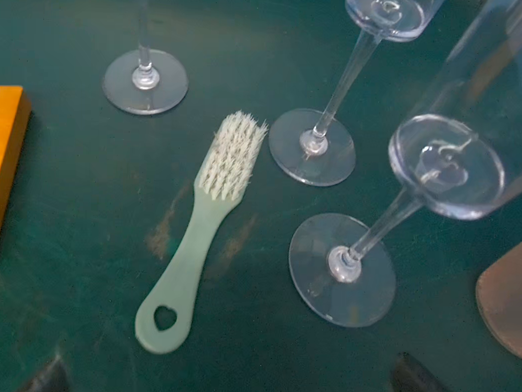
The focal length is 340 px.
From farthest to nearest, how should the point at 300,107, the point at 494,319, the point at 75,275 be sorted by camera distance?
1. the point at 300,107
2. the point at 494,319
3. the point at 75,275

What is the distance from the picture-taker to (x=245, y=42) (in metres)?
0.32

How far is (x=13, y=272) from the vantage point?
0.604 ft

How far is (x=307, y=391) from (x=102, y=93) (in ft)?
0.80

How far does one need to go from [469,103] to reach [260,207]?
0.477ft

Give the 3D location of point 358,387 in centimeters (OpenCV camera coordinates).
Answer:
(5.3, 10.0, 20.2)

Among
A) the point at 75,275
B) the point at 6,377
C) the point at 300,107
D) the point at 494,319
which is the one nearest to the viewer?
the point at 6,377

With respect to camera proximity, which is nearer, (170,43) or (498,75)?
(498,75)

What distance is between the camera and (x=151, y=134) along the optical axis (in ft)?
0.82

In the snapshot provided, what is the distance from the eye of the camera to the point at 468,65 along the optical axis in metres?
0.11

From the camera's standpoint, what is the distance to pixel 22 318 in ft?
0.57

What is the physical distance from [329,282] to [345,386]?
54mm

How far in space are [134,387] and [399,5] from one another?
231mm

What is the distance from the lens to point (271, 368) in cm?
19.5

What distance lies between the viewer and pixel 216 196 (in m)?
0.23

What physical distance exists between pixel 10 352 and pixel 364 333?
0.20m

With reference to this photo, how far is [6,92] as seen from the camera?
0.705 feet

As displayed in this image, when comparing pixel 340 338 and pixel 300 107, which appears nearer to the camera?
pixel 340 338

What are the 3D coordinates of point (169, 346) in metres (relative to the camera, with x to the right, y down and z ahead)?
(-0.052, 0.078, 0.186)

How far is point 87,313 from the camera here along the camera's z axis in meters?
0.18

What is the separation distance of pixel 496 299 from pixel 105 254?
250 millimetres

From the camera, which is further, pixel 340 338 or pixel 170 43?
pixel 170 43

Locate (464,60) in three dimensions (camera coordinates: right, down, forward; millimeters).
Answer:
(64, -41, 115)
